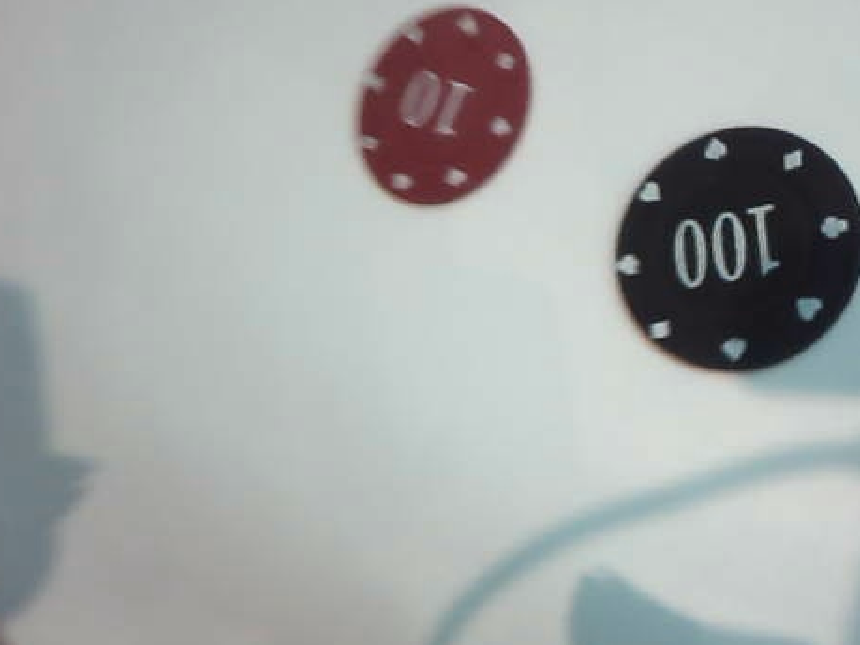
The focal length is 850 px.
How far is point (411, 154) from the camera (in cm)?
16.5
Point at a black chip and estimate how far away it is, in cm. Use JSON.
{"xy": [739, 250], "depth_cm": 13.3}
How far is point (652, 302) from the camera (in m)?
0.139
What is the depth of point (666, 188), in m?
0.140
